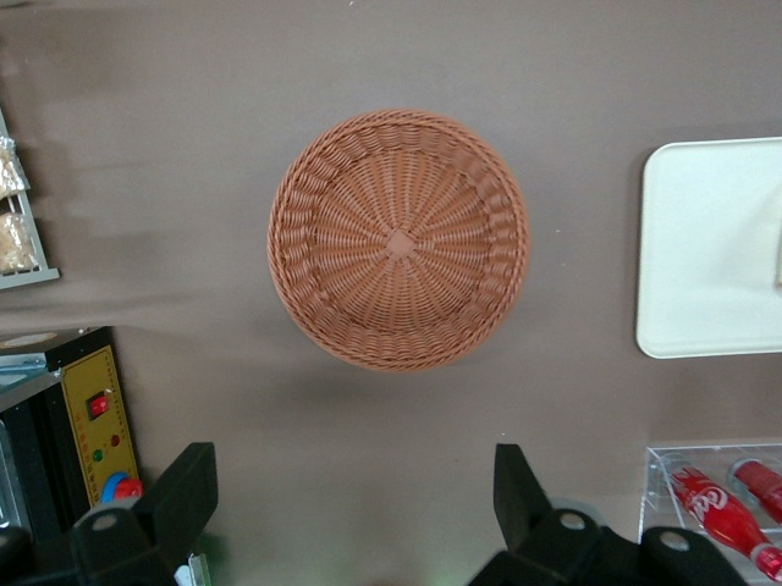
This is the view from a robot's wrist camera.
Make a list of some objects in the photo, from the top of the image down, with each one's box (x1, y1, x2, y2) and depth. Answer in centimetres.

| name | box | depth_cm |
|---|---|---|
| round wicker basket | [268, 110, 529, 371] | 57.0 |
| gray metal rack | [0, 111, 60, 289] | 56.0 |
| white rectangular tray | [637, 138, 782, 358] | 57.3 |
| clear packaged food | [0, 212, 39, 275] | 56.3 |
| black and yellow machine | [0, 327, 141, 541] | 51.4 |
| red soda bottle | [662, 454, 782, 581] | 53.2 |

